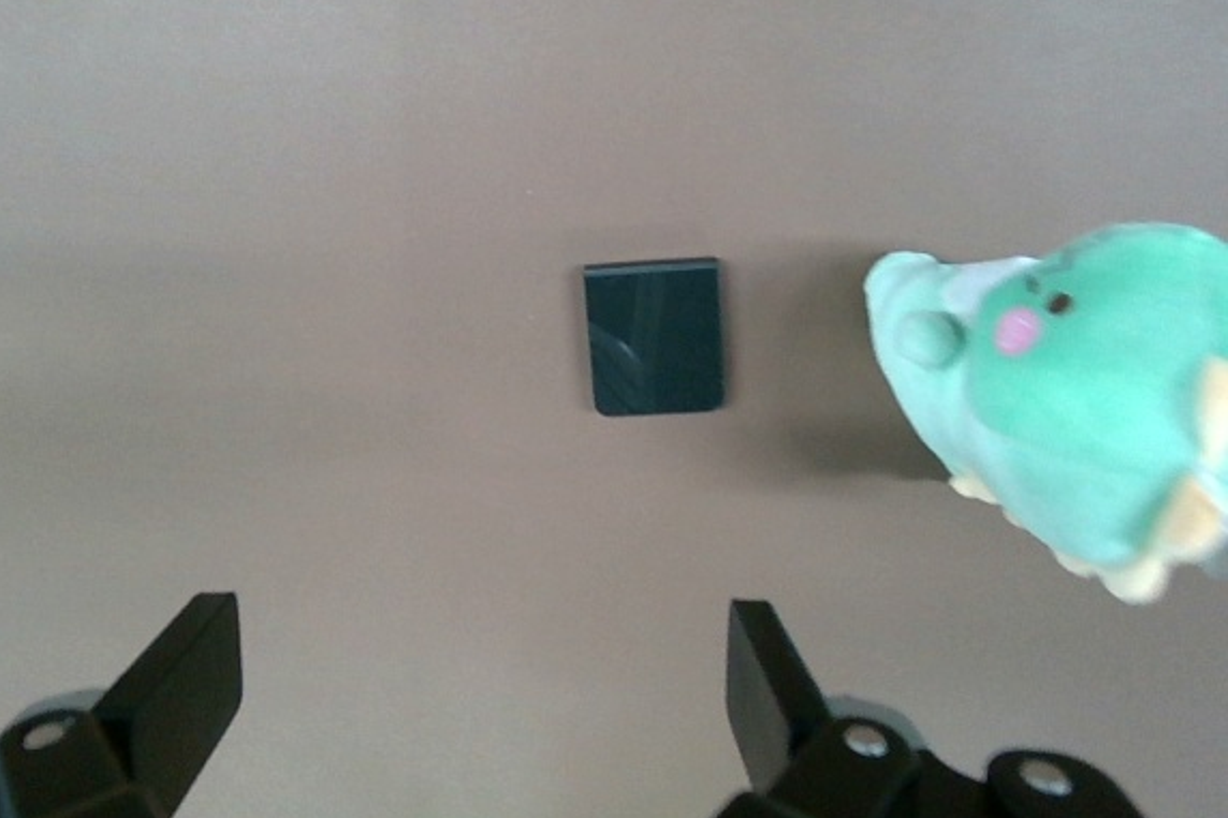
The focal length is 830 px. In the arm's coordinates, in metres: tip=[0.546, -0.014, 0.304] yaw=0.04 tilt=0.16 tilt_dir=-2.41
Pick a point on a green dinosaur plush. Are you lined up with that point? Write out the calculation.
Green dinosaur plush: pixel (1063, 378)
Spot straight below the gripper: (589, 306)
Offset right in the picture ≈ 0.170 m
Offset up in the picture ≈ 0.010 m (as if seen from straight overhead; perspective puts the point's pixel below the landing spot)
Picture right, in the arm's axes = (cos(yaw), sin(yaw)) = (cos(0.04), sin(0.04)) = (0.999, 0.040)
Picture up, in the arm's axes = (-sin(yaw), cos(yaw)) = (-0.040, 0.999)
Move = offset right × picture right + offset up × picture up = 0.170 × (0.999, 0.040) + 0.010 × (-0.040, 0.999) = (0.169, 0.017) m
New position = tip + move = (0.546, -0.014) + (0.169, 0.017) = (0.715, 0.003) m
Distance to move = √(0.169² + 0.017²) = 0.170 m
Lined up (within 0.02 m)? 0.170 ≥ 0.02, so no
